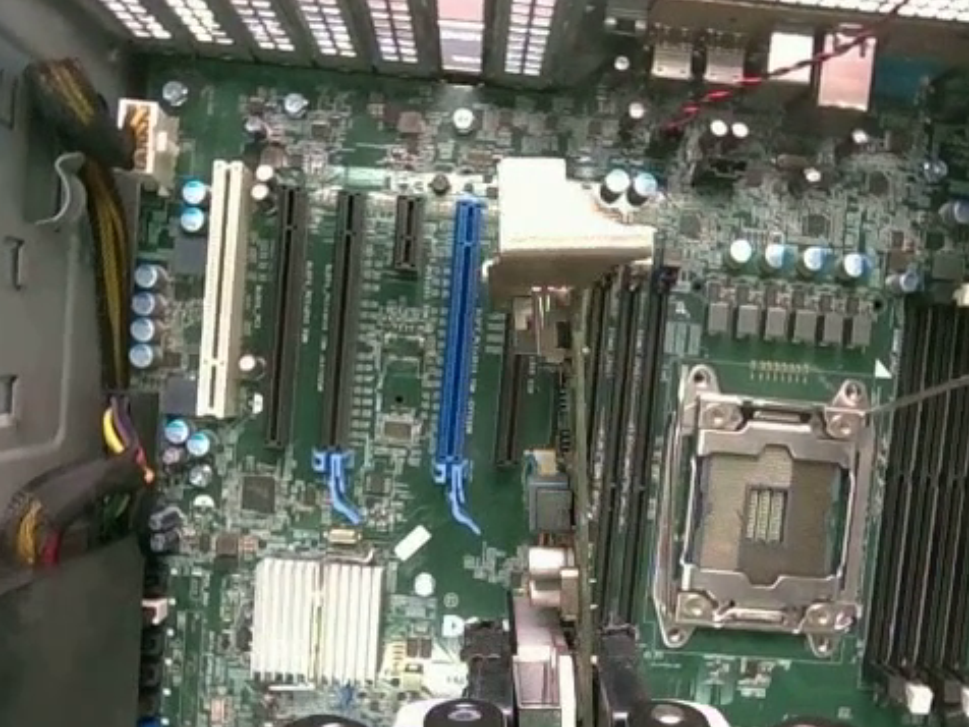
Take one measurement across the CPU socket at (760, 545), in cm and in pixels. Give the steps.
Physical span ~ 8.3 cm
Opposite edges: (754, 630), (771, 400)
Span in the image = sqrt((771 - 754)**2 + (630 - 400)**2) = 231 px
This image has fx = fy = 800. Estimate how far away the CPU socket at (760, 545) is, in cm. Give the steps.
Distance = focal length * physical span / span in the image = 800 * 8.3 / 231 = 28.7 cm
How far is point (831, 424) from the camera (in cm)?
28.6
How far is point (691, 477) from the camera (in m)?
0.285
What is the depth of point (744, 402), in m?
0.285
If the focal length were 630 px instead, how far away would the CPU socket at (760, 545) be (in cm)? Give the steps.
Distance = focal length * physical span / span in the image = 630 * 8.3 / 231 = 22.6 cm
